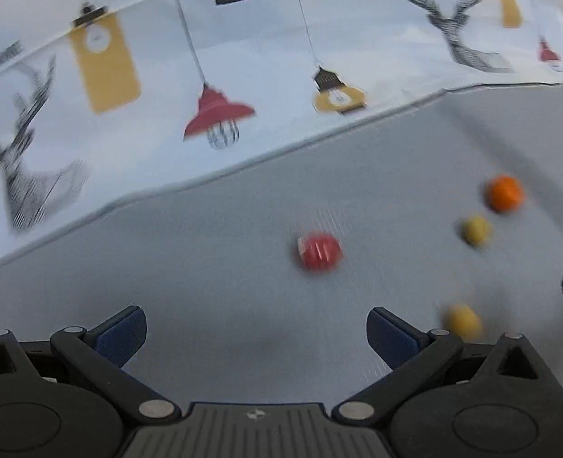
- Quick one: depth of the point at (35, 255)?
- It's 11.0 in away.
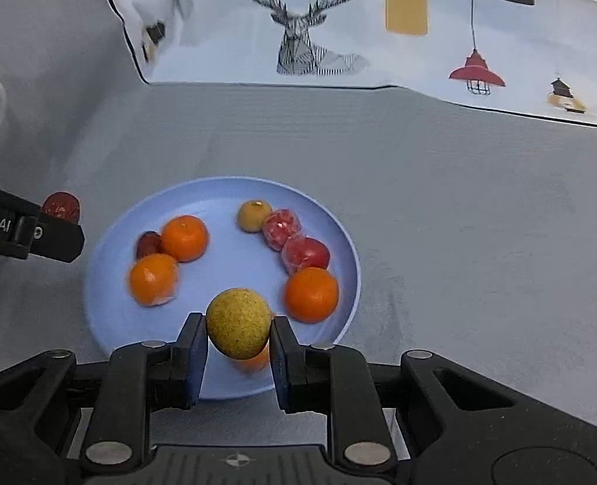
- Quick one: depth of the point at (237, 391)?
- It's 10.0 in away.
